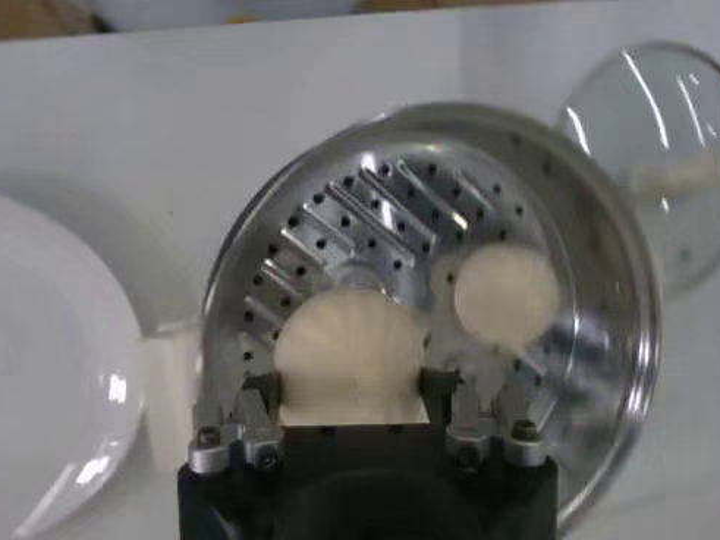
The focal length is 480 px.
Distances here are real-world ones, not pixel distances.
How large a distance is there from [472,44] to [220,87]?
10.23 inches

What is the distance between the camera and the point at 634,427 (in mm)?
335

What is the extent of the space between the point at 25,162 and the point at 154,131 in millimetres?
112

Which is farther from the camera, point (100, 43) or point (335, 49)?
point (335, 49)

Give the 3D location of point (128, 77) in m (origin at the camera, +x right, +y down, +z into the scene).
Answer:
(-0.206, -0.171, 0.421)

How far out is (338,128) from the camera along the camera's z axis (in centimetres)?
47.7

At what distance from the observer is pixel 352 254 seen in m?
0.344

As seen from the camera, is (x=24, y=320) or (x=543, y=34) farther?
(x=543, y=34)

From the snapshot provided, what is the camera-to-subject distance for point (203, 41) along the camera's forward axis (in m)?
0.434

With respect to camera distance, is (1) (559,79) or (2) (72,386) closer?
(2) (72,386)

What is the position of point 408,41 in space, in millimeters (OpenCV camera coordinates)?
(48, -226, 485)

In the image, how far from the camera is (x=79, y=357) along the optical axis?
42.9cm

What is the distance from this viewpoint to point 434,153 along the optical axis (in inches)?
13.83

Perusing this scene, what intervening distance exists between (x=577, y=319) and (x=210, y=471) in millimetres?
318

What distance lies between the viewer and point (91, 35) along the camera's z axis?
40.9cm

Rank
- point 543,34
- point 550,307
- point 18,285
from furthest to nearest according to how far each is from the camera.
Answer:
point 543,34, point 18,285, point 550,307

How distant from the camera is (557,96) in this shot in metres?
0.537

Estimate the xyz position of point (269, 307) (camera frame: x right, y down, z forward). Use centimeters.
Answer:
(-6.3, 2.6, 33.1)

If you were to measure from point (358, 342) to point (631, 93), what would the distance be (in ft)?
1.685

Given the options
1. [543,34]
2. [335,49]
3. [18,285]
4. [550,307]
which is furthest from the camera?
[543,34]

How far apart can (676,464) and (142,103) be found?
77.5 cm

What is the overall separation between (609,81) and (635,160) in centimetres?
9.6

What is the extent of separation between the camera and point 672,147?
586 mm
